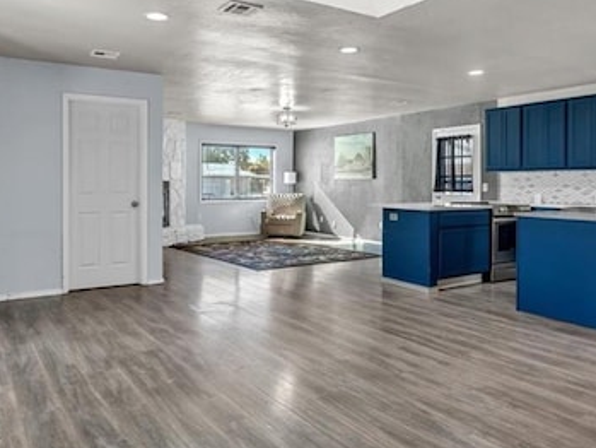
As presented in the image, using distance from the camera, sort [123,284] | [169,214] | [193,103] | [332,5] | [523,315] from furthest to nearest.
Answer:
1. [169,214]
2. [193,103]
3. [123,284]
4. [523,315]
5. [332,5]

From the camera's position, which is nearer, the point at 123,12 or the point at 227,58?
the point at 123,12

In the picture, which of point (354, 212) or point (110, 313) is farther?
point (354, 212)

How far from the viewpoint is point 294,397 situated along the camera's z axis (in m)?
3.12

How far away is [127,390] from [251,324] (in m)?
1.58

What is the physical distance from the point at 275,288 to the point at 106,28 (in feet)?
10.8

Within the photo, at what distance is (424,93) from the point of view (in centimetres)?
747

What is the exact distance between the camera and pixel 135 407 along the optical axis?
300 centimetres

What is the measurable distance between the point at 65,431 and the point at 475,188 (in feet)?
23.4

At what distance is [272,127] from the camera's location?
39.2ft

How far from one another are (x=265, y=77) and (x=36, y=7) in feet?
9.68

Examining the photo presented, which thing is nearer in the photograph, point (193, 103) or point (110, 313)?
point (110, 313)

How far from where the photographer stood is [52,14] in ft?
13.1

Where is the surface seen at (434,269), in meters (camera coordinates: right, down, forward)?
(1.52, 0.49, 5.97)

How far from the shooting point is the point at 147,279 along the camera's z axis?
252 inches

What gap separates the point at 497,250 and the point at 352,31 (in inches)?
141

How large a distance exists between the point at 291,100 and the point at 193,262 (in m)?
2.87

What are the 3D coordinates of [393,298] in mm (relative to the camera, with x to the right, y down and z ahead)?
(1016, 778, 5718)

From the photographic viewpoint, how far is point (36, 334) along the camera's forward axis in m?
4.40

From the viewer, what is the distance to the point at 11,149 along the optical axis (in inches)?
216

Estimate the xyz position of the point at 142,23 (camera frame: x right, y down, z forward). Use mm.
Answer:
(-1214, -1575, 4191)

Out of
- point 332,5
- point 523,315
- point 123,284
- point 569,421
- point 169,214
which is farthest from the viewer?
point 169,214

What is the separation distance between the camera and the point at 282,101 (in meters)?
8.24
